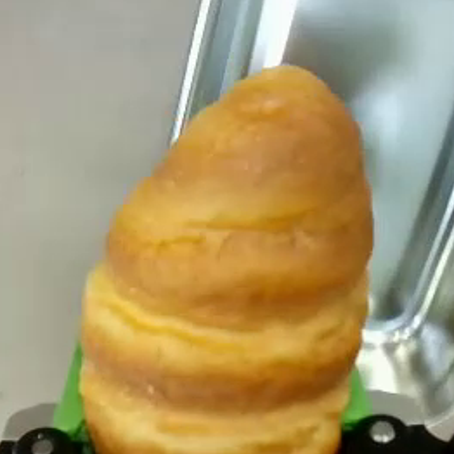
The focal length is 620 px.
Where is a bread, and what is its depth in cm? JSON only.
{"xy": [226, 297], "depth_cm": 9.4}
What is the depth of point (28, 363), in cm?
29.3
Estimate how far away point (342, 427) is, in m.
0.105
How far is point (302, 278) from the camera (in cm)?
9.5
